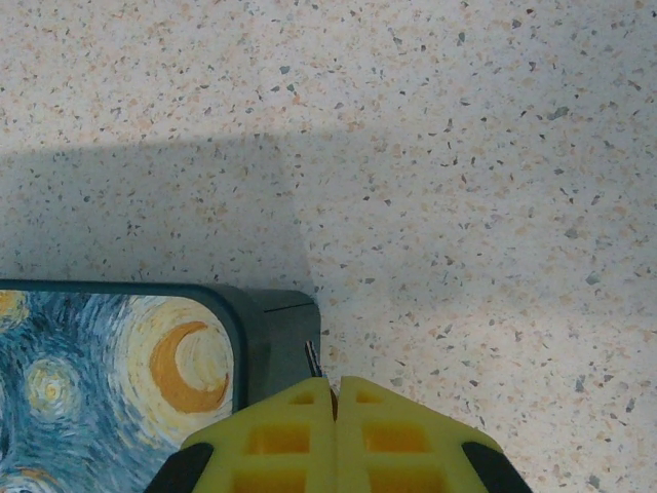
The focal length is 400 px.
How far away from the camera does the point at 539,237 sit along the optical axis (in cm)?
14.4

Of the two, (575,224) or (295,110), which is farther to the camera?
(295,110)

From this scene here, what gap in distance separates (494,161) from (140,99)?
0.16 metres

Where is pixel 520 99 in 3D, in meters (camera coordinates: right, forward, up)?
(0.071, 0.149, 0.056)

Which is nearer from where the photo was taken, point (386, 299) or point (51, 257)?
point (386, 299)

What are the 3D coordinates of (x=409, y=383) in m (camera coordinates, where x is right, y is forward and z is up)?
(0.030, 0.150, -0.050)

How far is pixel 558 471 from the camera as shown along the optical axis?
13.7cm

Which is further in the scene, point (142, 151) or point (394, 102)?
point (142, 151)

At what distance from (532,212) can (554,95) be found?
0.145 ft

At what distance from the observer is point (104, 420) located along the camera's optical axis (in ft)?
0.30

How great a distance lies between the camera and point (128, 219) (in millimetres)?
181

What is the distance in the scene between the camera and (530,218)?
14.5cm

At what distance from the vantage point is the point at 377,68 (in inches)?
6.36

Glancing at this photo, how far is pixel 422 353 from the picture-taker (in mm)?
149

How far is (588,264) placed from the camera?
139 mm

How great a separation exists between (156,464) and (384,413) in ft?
0.17

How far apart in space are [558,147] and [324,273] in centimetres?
9.8

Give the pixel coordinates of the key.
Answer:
[312, 358]
